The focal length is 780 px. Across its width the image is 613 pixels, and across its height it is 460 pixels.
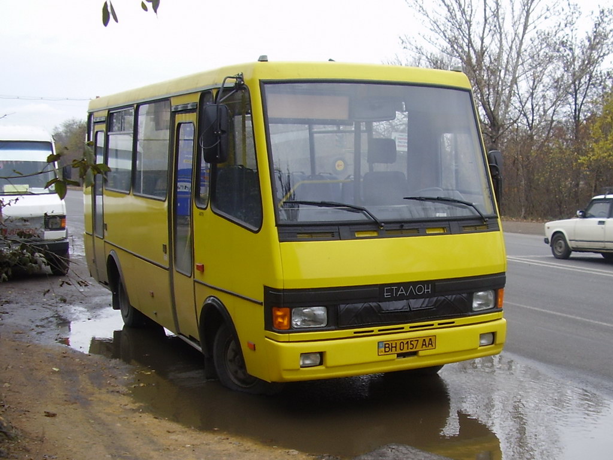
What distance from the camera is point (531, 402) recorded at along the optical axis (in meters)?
6.54

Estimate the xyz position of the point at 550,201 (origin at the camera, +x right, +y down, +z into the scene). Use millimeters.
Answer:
(10287, -1199, 32844)

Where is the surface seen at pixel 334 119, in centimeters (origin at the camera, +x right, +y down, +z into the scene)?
(23, -88, 620)

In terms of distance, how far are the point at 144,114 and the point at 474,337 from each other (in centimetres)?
458

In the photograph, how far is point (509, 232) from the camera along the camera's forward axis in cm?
2767

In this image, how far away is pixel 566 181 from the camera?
3184 cm

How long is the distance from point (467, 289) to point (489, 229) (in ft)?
1.84

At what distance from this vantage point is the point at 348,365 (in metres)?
5.69

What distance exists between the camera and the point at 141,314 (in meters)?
9.64

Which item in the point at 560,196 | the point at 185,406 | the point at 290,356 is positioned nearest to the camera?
the point at 290,356

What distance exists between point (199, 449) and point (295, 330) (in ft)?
3.46

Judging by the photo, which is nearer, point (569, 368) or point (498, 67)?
point (569, 368)

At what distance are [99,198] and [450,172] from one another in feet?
19.3

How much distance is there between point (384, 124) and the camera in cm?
638

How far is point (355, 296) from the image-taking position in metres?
5.71

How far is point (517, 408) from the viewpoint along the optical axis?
251 inches

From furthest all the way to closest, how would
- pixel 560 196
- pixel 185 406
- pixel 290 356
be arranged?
pixel 560 196 > pixel 185 406 > pixel 290 356

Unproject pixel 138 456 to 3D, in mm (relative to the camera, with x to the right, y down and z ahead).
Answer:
(-1102, 1482, 5109)

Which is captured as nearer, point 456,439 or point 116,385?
point 456,439

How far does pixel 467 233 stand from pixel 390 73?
4.84ft

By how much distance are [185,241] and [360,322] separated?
223cm

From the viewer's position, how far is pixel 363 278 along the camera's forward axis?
573 cm

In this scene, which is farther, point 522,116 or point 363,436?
point 522,116
